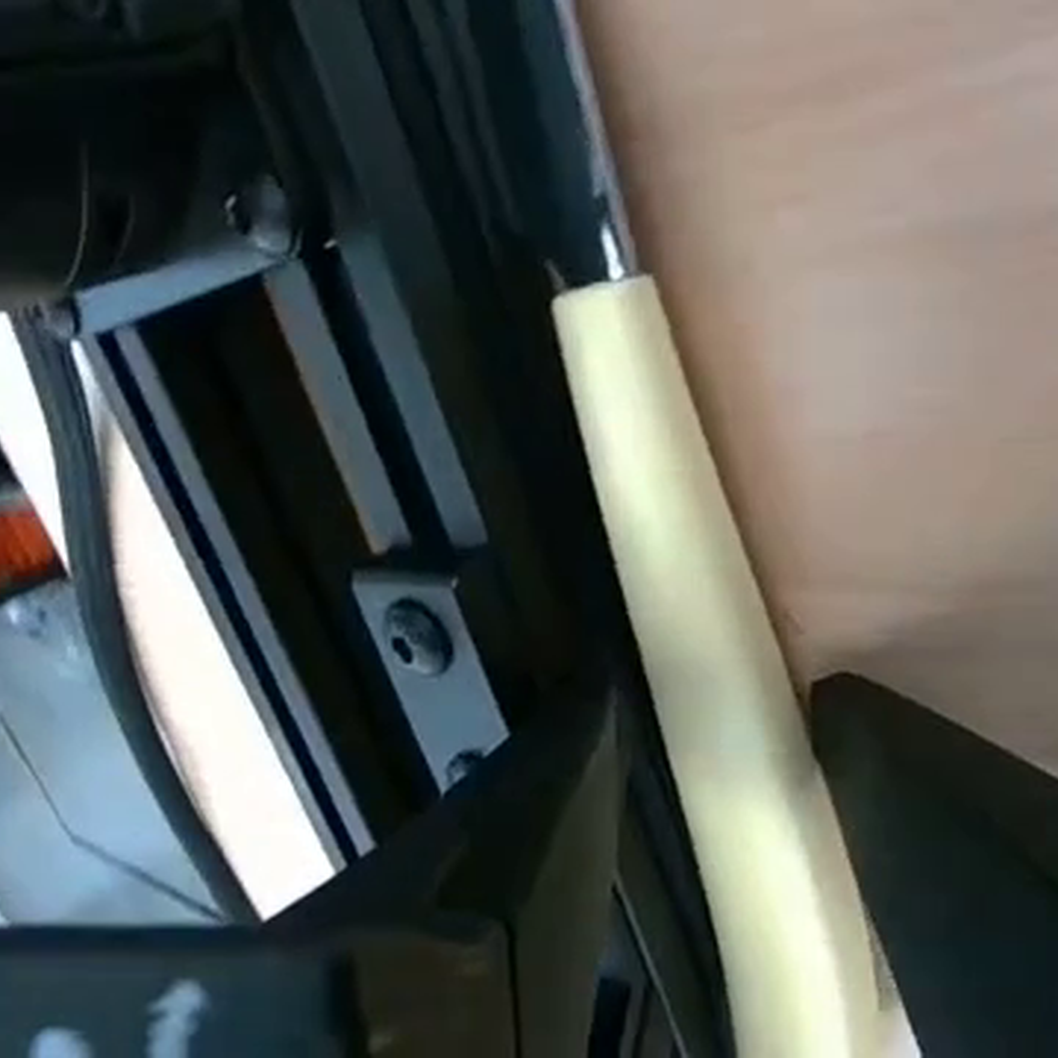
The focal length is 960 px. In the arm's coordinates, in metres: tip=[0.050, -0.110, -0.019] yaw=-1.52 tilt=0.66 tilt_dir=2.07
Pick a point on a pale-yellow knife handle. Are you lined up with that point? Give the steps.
Pale-yellow knife handle: pixel (756, 806)
Spot straight below the gripper: (718, 704)
Error right in the picture: about 0.010 m
Error up in the picture: about -0.004 m
Picture right, in the arm's axes = (cos(yaw), sin(yaw)) = (cos(-1.52), sin(-1.52)) = (0.051, -0.999)
Picture up, in the arm's axes = (-sin(yaw), cos(yaw)) = (0.999, 0.051)
Move = error right * picture right + error up * picture up = 0.010 * (0.051, -0.999) + (-0.004) * (0.999, 0.051) = (-0.003, -0.010) m
New position = tip + move = (0.050, -0.110) + (-0.003, -0.010) = (0.047, -0.120) m
Distance to move = sqrt((-0.003)^2 + (-0.010)^2) = 0.010 m
Lined up (within 0.02 m)? 0.010 < 0.02, so yes
